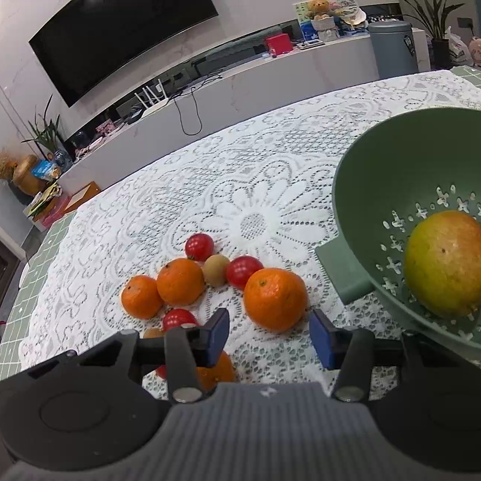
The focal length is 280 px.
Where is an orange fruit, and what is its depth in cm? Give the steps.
Position in the image: (276, 296)
Edge pixels: (246, 284), (304, 313)
Size in pixels = √((304 - 246)² + (313 - 284)²) = 65 px
Real size ≈ 4.5 cm
Depth = focal length × real size / size in pixels = 280 × 4.5 / 65 = 19.4 cm
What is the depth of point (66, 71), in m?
1.21
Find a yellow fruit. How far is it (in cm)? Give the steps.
Position in the image: (214, 266)
Edge pixels: (212, 286), (217, 254)
Size in pixels = √((217 - 212)² + (286 - 254)²) = 32 px
Real size ≈ 2.9 cm
Depth = focal length × real size / size in pixels = 280 × 2.9 / 32 = 25.4 cm
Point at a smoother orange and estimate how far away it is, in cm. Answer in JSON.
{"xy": [140, 299], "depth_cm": 23.4}
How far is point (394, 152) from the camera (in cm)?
19.2
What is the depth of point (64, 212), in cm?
168.5
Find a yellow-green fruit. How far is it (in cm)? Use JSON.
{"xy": [449, 256], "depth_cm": 12.5}
